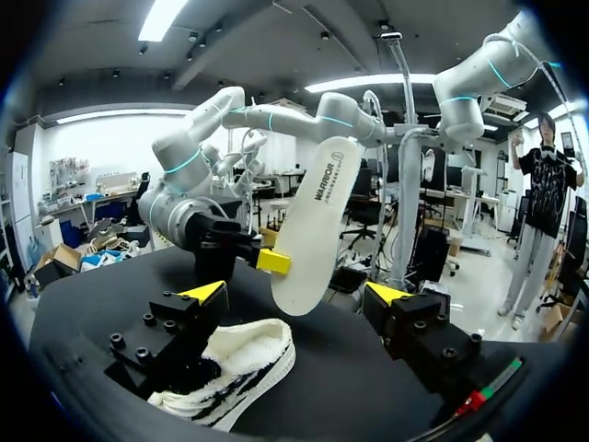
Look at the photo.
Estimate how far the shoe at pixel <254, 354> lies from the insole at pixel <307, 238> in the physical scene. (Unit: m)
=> roughly 0.178m
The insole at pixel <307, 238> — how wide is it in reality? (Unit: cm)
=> roughly 7.1cm
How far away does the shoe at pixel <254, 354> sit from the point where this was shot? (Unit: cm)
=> roughly 21.0cm
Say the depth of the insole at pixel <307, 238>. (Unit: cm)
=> roughly 24.2cm
